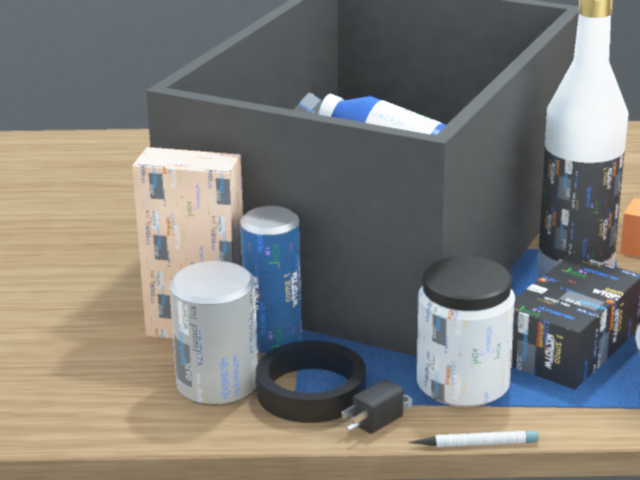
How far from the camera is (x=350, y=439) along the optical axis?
1.242 m

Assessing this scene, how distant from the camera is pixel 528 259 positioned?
1521 mm

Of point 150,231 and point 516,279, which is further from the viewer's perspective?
point 516,279

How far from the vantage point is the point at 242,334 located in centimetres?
126.4

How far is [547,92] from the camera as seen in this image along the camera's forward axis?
149.9 cm

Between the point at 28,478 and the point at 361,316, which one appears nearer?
the point at 28,478

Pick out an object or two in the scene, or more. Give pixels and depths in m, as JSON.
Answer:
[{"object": "bottle", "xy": [584, 151], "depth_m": 1.370}, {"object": "box", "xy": [574, 319], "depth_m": 1.293}]

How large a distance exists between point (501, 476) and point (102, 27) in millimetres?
3807

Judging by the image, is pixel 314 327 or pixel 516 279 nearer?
pixel 314 327

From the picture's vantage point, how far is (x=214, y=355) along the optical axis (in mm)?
1261

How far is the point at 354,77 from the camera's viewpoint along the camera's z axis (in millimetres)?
1710

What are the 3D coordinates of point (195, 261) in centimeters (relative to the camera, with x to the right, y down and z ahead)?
(-11.5, 2.0, 134.7)

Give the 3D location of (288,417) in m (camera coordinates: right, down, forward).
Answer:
(-0.027, 0.154, 1.263)

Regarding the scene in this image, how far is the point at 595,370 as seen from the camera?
4.356ft

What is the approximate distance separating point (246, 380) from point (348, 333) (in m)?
0.134

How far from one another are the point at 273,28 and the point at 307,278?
1.033ft

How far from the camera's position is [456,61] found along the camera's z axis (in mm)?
1642

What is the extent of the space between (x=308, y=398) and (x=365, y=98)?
0.317m
